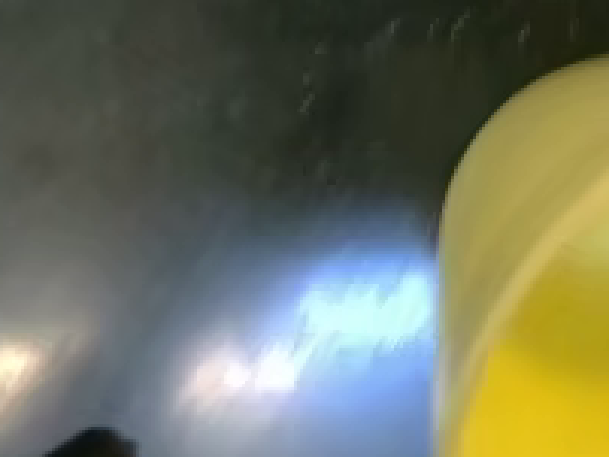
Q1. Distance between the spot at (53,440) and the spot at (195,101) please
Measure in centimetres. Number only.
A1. 6.1

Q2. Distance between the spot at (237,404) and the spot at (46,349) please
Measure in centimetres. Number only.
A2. 3.2

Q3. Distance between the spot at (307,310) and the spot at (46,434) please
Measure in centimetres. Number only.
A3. 4.7

